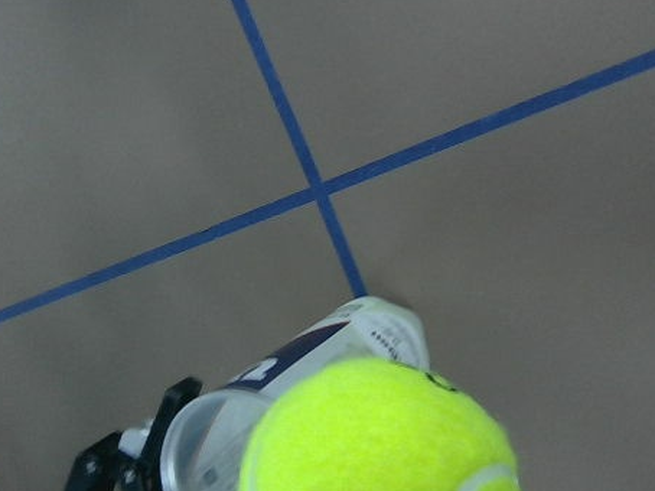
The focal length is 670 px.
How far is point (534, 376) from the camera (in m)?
0.440
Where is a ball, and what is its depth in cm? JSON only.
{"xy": [375, 467], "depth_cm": 13.6}
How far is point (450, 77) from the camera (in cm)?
42.8
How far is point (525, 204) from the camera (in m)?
0.426
